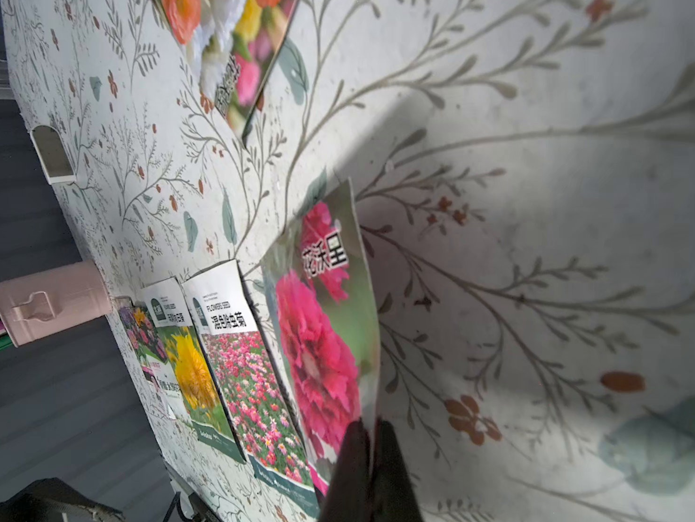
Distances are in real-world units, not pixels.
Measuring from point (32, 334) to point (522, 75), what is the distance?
0.665m

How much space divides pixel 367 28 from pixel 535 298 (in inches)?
3.42

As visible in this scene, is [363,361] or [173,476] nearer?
[363,361]

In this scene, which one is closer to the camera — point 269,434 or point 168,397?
point 269,434

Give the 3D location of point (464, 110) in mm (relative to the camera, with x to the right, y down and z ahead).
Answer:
(31, -37, 80)

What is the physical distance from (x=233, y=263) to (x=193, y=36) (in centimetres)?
10.9

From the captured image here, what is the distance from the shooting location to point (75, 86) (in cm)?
32.4

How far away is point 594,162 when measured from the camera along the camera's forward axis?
64mm

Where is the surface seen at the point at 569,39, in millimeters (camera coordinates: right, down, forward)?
(46, -43, 62)

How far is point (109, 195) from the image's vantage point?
35.4cm

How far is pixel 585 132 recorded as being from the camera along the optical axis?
0.064 metres

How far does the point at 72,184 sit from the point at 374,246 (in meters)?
0.537

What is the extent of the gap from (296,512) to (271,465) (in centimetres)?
4.1

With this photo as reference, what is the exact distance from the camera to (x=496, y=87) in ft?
0.242

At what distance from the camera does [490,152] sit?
79mm

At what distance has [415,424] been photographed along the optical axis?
12.7 cm

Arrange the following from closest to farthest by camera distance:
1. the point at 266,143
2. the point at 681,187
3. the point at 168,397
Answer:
1. the point at 681,187
2. the point at 266,143
3. the point at 168,397

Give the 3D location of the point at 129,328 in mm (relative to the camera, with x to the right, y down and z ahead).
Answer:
(-314, 91, 491)

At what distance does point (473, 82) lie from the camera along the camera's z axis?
0.253ft

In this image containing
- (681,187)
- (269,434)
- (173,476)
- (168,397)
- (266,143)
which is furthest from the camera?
(173,476)

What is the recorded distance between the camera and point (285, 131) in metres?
0.132

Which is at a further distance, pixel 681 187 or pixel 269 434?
pixel 269 434
